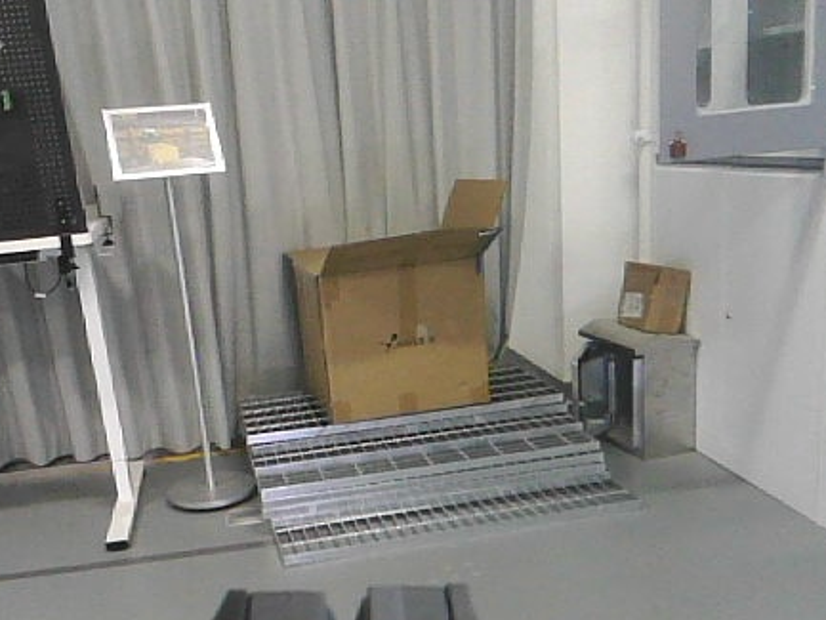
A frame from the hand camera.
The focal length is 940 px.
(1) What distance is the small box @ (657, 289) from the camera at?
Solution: The small box @ (657, 289) sits about 277.9 cm away.
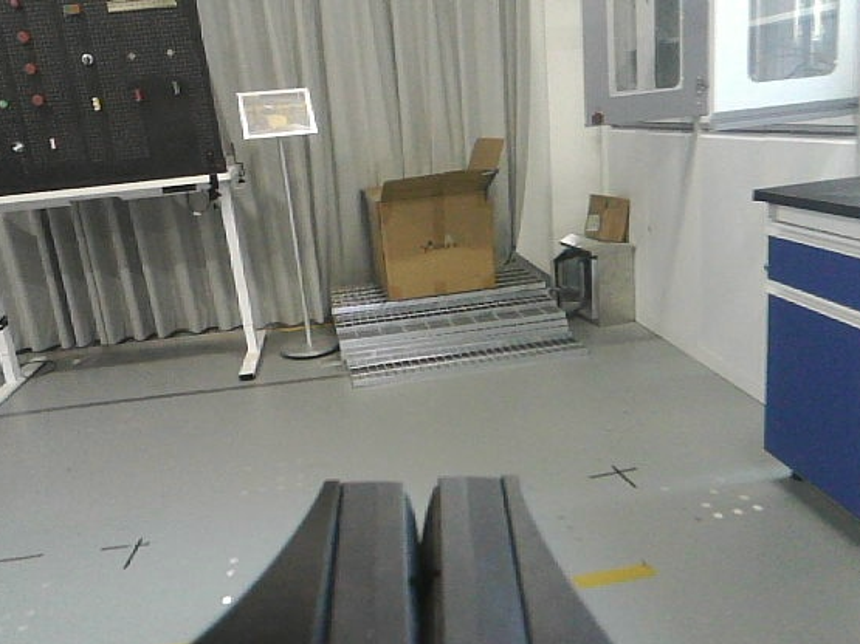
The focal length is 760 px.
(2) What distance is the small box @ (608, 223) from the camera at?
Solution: The small box @ (608, 223) sits about 339.6 cm away.
